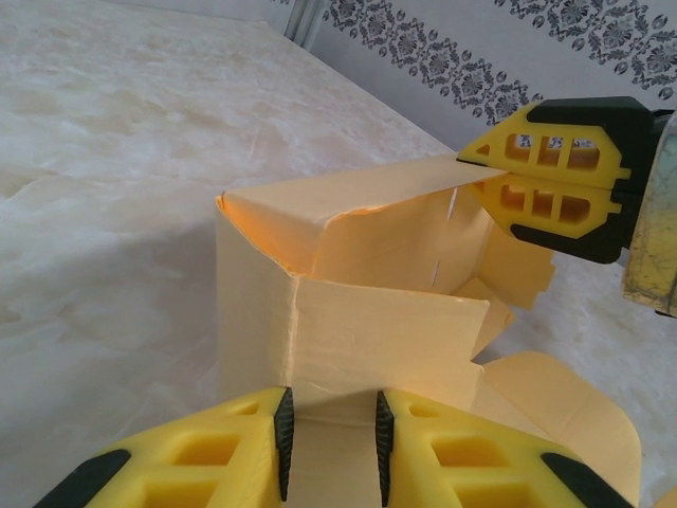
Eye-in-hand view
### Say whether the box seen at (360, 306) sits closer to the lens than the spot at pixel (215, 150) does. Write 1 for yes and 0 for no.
1

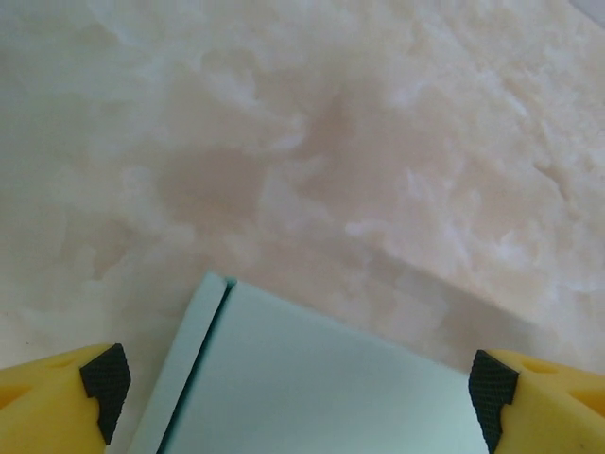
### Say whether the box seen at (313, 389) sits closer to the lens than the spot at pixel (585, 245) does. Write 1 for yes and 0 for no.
1

